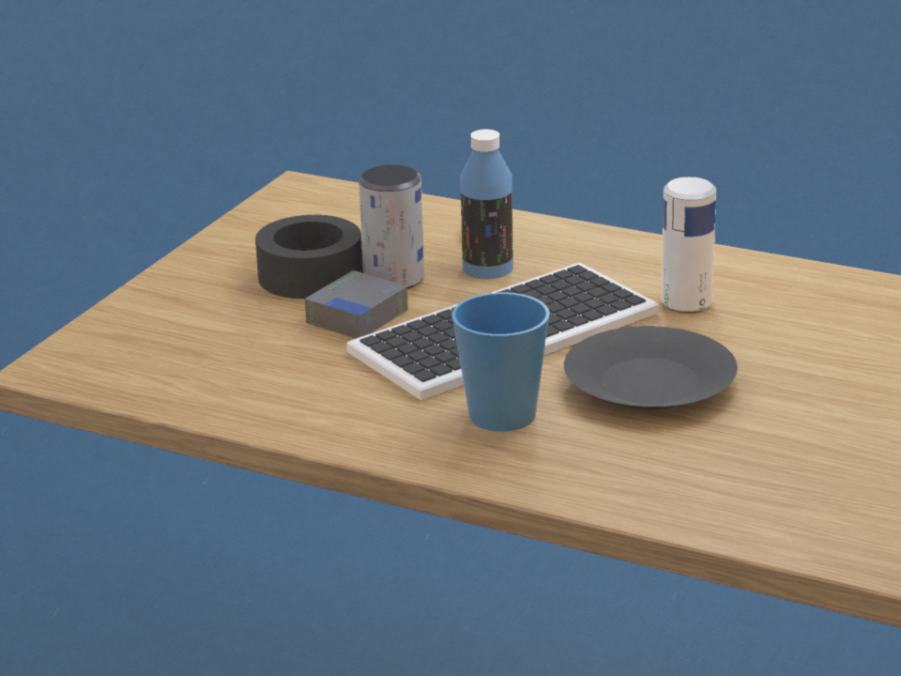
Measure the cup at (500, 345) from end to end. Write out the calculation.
True size ≈ 13.1 cm
Edges: (500, 293), (500, 431)
Size in pixels = 431 - 293 = 138 px
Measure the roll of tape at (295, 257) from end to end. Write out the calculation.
True size ≈ 11.1 cm
Edges: (257, 260), (361, 252)
Size in pixels = √((361 - 257)² + (260 - 252)²) = 104 px
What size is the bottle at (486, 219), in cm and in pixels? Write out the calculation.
True size ≈ 16.2 cm
Edges: (485, 129), (487, 278)
Size in pixels = √((487 - 485)² + (278 - 129)²) = 149 px
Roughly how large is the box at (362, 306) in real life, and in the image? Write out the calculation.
True size ≈ 8.7 cm
Edges: (314, 293), (396, 316)
Size in pixels = √((396 - 314)² + (316 - 293)²) = 85 px
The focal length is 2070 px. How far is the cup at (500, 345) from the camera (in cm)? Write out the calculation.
Depth = focal length × true size / size in pixels = 2070 × 13.1 / 138 = 196.5 cm
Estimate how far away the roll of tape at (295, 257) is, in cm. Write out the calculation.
Depth = focal length × true size / size in pixels = 2070 × 11.1 / 104 = 220.9 cm
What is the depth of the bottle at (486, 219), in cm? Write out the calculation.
Depth = focal length × true size / size in pixels = 2070 × 16.2 / 149 = 225.1 cm
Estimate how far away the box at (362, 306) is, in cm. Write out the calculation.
Depth = focal length × true size / size in pixels = 2070 × 8.7 / 85 = 211.9 cm
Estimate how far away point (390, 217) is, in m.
2.17
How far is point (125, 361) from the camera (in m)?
2.09
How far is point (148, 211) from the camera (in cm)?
394.8
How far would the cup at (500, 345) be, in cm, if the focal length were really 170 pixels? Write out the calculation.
Depth = focal length × true size / size in pixels = 170 × 13.1 / 138 = 16.1 cm
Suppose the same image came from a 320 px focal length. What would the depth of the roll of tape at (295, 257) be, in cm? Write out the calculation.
Depth = focal length × true size / size in pixels = 320 × 11.1 / 104 = 34.2 cm
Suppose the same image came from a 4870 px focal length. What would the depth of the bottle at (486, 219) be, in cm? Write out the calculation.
Depth = focal length × true size / size in pixels = 4870 × 16.2 / 149 = 529.5 cm
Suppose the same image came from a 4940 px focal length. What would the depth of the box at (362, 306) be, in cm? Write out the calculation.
Depth = focal length × true size / size in pixels = 4940 × 8.7 / 85 = 505.6 cm
